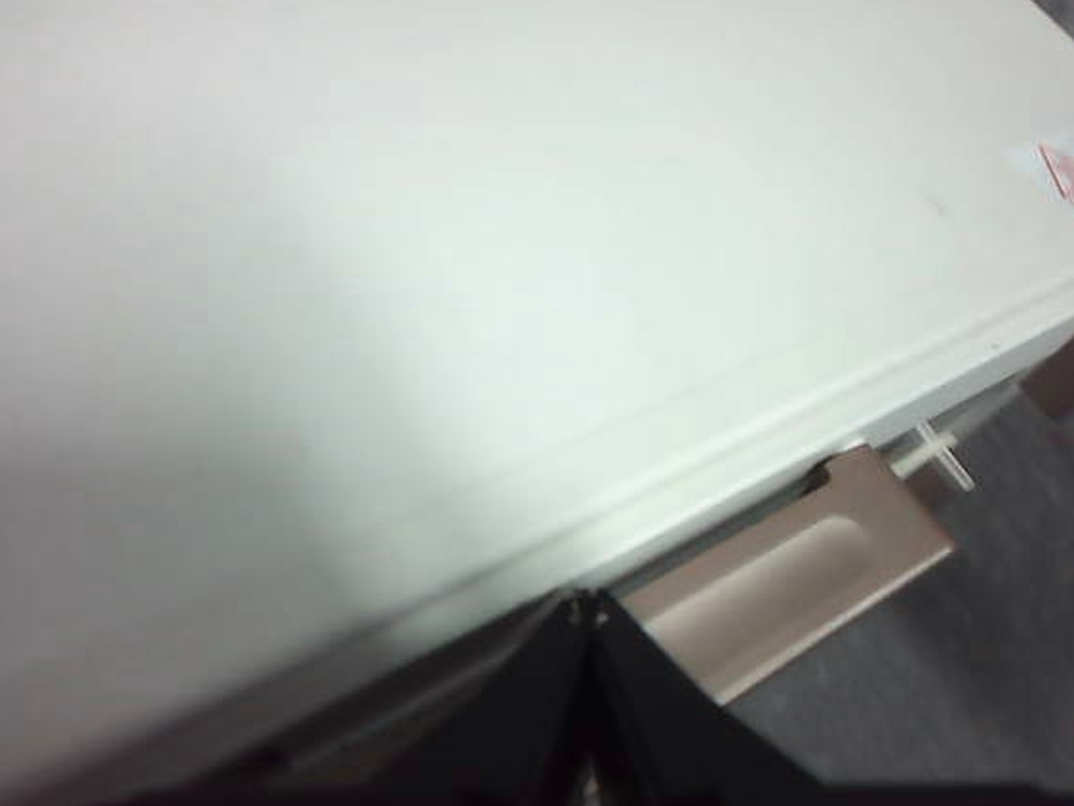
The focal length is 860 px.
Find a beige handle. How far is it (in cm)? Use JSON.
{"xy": [802, 580], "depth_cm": 15.2}
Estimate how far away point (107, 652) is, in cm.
11.3
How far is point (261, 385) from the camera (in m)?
0.14
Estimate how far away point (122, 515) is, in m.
0.12
